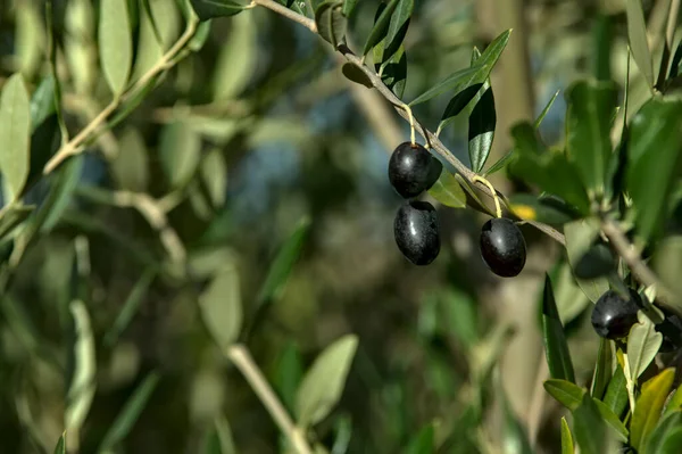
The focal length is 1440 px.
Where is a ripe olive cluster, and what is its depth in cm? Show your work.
Position in the image: (425, 217)
Opposite edges: (389, 175), (520, 272)
Apparent span = sqrt((520 - 389)**2 + (272 - 175)**2) = 163 px
Real span ~ 4.4 cm
Depth = focal length * real span / apparent span = 1440 * 4.4 / 163 = 38.9 cm
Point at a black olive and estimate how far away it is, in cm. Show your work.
Position in the image: (417, 232)
Opposite edges: (413, 201), (423, 264)
Apparent span = sqrt((423 - 413)**2 + (264 - 201)**2) = 64 px
Real span ~ 1.8 cm
Depth = focal length * real span / apparent span = 1440 * 1.8 / 64 = 40.5 cm
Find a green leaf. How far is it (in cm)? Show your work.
Position in the image: (81, 369)
Opposite edges: (77, 430), (83, 303)
Apparent span = sqrt((83 - 77)**2 + (430 - 303)**2) = 127 px
Real span ~ 5.0 cm
Depth = focal length * real span / apparent span = 1440 * 5.0 / 127 = 56.7 cm
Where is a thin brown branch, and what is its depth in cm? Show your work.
Position in the image: (118, 100)
Opposite edges: (43, 173), (197, 24)
Apparent span = sqrt((197 - 43)**2 + (173 - 24)**2) = 214 px
Real span ~ 7.4 cm
Depth = focal length * real span / apparent span = 1440 * 7.4 / 214 = 49.8 cm
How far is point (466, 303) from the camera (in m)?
0.649
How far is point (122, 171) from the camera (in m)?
0.626
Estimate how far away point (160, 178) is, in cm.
66.6
